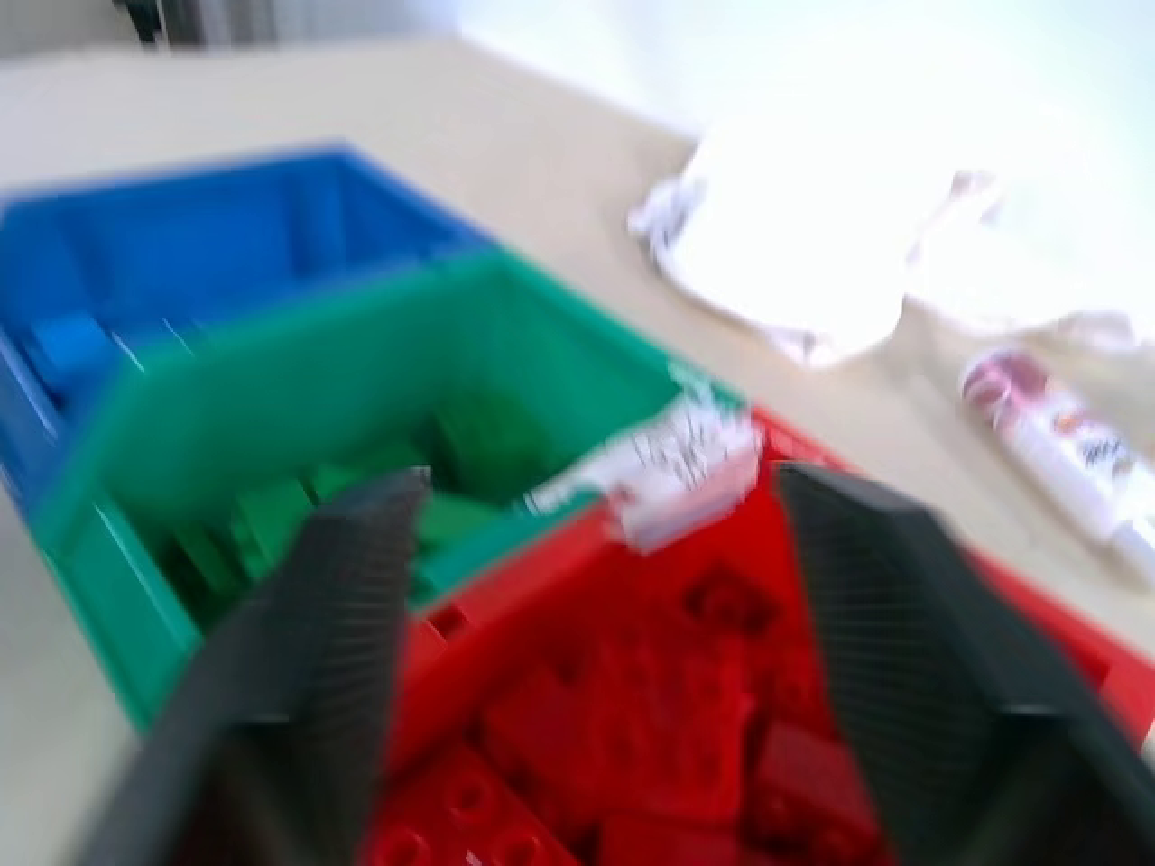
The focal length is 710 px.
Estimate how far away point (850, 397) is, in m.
0.399
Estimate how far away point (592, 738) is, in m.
0.172
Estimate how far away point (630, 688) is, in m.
0.184
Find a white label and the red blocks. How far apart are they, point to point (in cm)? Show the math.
White label: at (677, 460), depth ≈ 19.6 cm
Red blocks: at (668, 724), depth ≈ 17.7 cm
Gap across the image ≈ 6.5 cm
Depth gap = 19.6 - 17.7 = 1.9 cm
Distance = √(gap across the image² + depth gap²) = √(6.5² + 1.9²) = 6.8 cm
